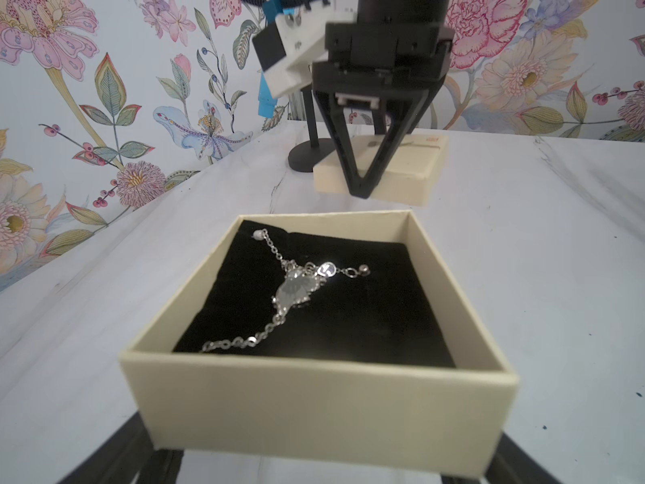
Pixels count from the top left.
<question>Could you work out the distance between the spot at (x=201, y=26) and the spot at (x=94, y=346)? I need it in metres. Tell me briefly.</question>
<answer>Around 0.556 metres.</answer>
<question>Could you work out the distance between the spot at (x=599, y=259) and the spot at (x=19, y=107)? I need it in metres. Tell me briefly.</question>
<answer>Around 0.706 metres.</answer>
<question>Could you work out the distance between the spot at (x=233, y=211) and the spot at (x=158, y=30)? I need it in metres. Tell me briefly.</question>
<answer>Around 0.338 metres.</answer>
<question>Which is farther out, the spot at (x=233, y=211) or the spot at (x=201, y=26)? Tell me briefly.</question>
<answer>The spot at (x=201, y=26), by depth.</answer>
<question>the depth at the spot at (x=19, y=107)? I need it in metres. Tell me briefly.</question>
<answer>Depth: 0.346 metres.</answer>
